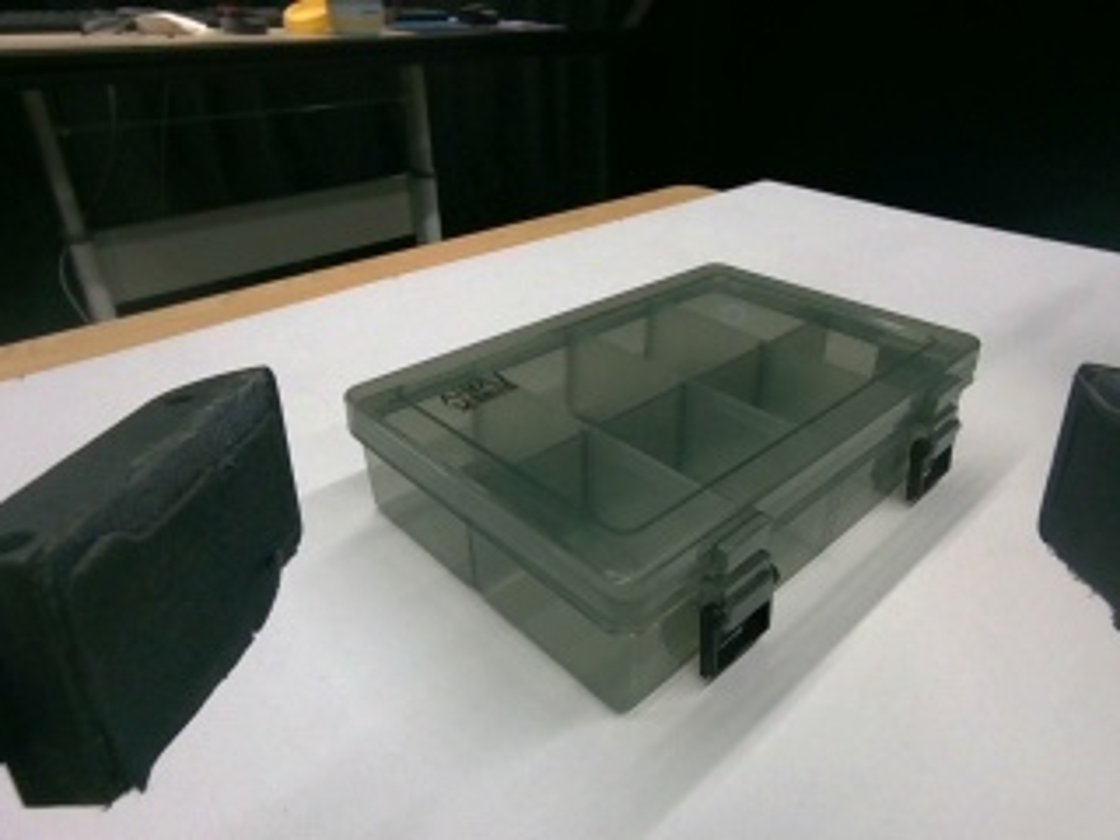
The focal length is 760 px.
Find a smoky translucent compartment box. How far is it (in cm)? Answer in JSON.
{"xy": [628, 456], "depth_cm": 23.0}
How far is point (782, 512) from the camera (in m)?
0.21
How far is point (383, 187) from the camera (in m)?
1.92
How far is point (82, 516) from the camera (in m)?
0.06
